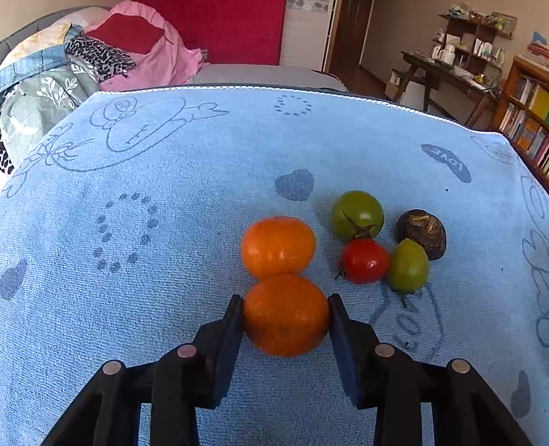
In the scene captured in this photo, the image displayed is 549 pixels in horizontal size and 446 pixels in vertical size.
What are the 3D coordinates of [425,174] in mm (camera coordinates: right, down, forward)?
(157, -52, 235)

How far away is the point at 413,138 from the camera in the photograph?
29.5 cm

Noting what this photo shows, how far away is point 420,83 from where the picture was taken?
211.4cm

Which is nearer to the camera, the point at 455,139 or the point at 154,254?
the point at 154,254

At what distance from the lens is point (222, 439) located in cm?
8.4

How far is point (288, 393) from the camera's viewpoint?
10.3cm

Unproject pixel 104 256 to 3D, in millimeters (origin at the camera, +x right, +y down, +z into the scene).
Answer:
(-108, 20, 138)

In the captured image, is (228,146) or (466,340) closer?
(466,340)

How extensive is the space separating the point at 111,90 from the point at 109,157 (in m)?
0.830

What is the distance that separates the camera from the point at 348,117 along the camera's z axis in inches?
12.04

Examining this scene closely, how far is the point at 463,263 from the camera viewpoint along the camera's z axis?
6.45 inches

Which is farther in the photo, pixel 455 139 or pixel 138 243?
pixel 455 139

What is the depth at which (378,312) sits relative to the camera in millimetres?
136

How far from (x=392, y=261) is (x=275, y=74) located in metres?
1.847

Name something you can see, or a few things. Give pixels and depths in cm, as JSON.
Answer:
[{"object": "dark round fruit", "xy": [422, 233], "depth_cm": 15.5}, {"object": "towel-covered table", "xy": [106, 329], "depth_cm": 10.9}]

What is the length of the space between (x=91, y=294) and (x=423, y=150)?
1.168 feet

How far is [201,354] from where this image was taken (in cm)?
7.4

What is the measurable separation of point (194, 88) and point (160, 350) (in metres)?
0.349
